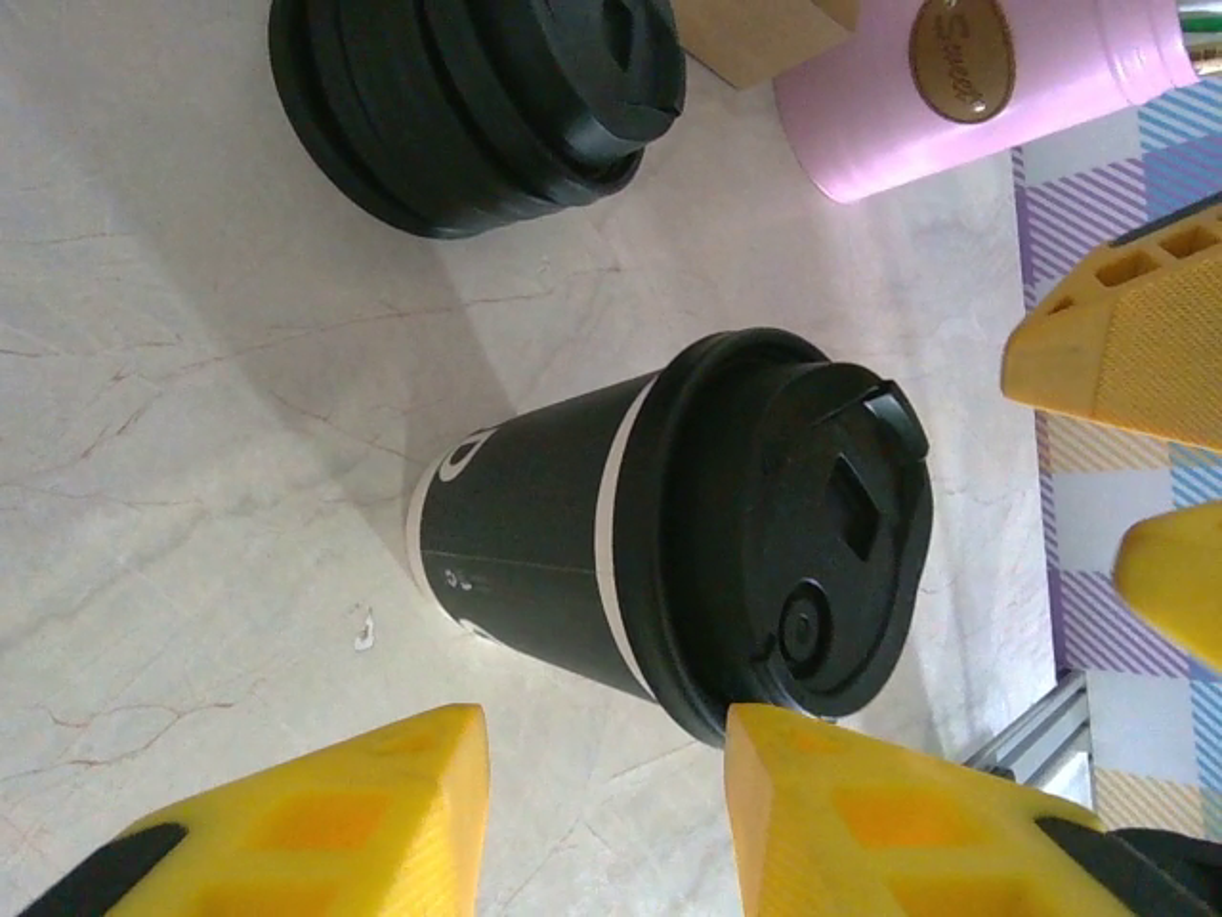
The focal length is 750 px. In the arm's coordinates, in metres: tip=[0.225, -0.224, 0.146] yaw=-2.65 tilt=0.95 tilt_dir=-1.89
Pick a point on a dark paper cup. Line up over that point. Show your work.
Dark paper cup: at (545, 535)
Where the gripper would land: (231, 657)
Error right in the picture ≈ 0.032 m
Error up in the picture ≈ 0.028 m
Picture right, in the arm's axes = (cos(yaw), sin(yaw)) = (cos(-2.65), sin(-2.65)) = (-0.882, -0.472)
Picture up, in the arm's axes = (-sin(yaw), cos(yaw)) = (0.472, -0.882)
Move = error right × picture right + error up × picture up = 0.032 × (-0.882, -0.472) + 0.028 × (0.472, -0.882) = (-0.015, -0.040) m
Goal = tip + move = (0.225, -0.224) + (-0.015, -0.040) = (0.210, -0.264) m
Length of the move = √((-0.015)² + (-0.040)²) = 0.043 m
Lined up already (within 0.02 m)? 0.043 ≥ 0.02, so no
